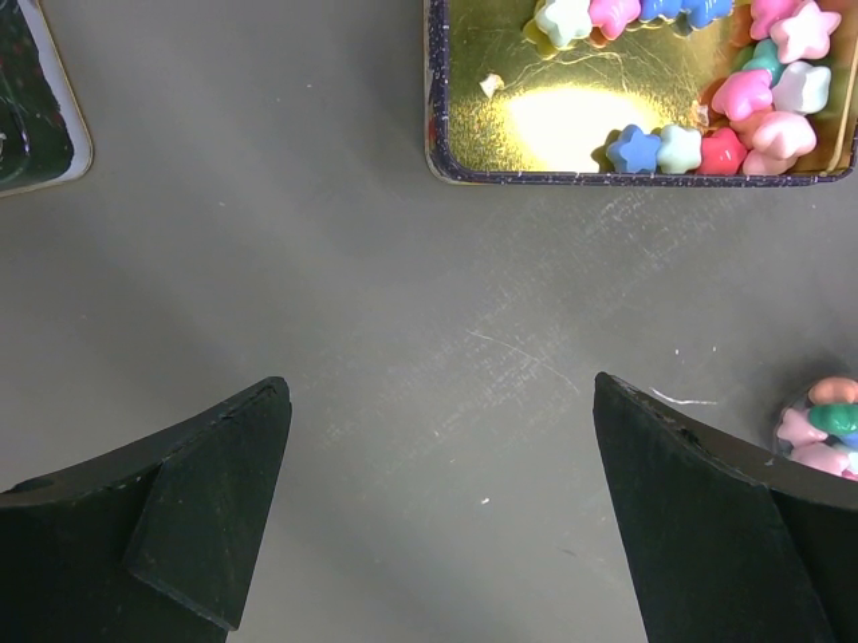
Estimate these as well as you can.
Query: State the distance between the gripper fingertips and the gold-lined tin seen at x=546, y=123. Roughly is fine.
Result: 151 mm.
